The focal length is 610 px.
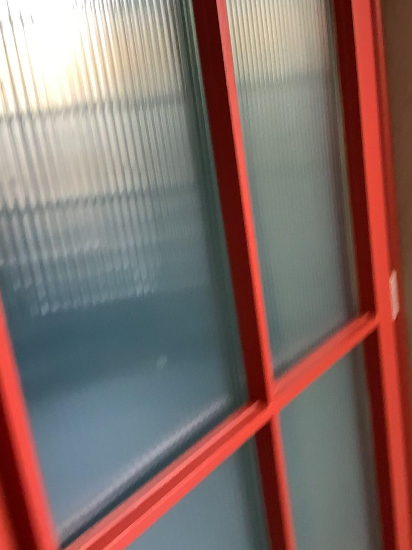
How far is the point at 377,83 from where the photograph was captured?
47.6 inches

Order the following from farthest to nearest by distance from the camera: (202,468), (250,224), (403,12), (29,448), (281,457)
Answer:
1. (403,12)
2. (281,457)
3. (250,224)
4. (202,468)
5. (29,448)

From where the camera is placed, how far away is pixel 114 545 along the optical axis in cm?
63

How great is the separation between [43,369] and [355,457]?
889 millimetres

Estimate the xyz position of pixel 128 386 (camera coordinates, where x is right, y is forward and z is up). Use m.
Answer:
(-0.09, 0.71, -0.13)

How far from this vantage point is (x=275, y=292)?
134 centimetres

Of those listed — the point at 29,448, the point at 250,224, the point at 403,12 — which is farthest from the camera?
the point at 403,12

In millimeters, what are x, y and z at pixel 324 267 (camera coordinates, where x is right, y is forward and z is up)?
(273, 1397, 17)

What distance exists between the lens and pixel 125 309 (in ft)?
2.34

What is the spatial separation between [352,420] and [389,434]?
0.08 m

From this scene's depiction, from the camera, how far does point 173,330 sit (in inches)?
30.7

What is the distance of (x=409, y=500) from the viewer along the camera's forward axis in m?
1.43

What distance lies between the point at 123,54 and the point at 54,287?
279 mm

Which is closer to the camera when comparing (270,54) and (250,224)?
(250,224)

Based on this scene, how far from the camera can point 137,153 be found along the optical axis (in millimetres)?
724

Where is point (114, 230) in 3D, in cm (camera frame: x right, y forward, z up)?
(-11, 70, 5)

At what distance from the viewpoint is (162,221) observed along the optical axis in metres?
0.77

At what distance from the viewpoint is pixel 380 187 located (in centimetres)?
120

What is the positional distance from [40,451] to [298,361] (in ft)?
1.64

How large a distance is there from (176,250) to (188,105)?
0.63 ft

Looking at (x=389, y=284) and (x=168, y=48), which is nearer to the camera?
(x=168, y=48)

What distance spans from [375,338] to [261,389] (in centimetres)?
41
